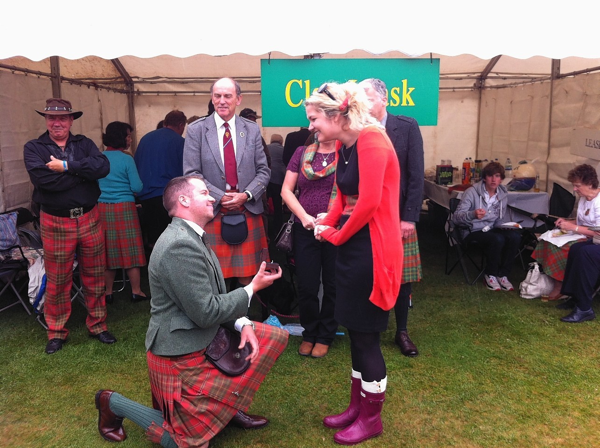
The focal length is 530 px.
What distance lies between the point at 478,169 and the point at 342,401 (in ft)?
15.0

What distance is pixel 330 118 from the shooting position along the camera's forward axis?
226cm

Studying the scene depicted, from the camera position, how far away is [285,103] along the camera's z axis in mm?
3916

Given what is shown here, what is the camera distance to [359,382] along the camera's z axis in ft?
8.50

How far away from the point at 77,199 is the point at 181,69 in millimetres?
4590

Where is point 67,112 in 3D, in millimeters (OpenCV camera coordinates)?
(-1566, -753, 3578)

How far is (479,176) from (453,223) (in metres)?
1.60

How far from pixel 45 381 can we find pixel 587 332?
3737 mm

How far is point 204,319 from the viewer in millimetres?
2186

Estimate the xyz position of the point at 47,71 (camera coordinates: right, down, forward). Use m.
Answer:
(-2.70, -1.63, 5.69)

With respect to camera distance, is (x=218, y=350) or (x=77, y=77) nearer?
(x=218, y=350)

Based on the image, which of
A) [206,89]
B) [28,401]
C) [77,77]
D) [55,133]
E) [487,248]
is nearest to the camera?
[28,401]

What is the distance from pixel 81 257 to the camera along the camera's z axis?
374 centimetres

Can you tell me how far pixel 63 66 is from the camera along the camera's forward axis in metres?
6.22

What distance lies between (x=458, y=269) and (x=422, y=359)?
2424mm

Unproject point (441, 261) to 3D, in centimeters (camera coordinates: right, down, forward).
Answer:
(161, 42, 604)

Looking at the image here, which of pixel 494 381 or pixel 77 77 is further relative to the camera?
pixel 77 77

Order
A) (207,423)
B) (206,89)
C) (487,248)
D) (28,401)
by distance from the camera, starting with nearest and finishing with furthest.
(207,423) → (28,401) → (487,248) → (206,89)

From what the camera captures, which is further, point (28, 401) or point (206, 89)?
point (206, 89)

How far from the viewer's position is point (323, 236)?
93.7 inches

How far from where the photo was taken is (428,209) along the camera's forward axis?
8.50 metres

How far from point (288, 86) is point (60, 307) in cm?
227

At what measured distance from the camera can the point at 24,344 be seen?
12.6 ft
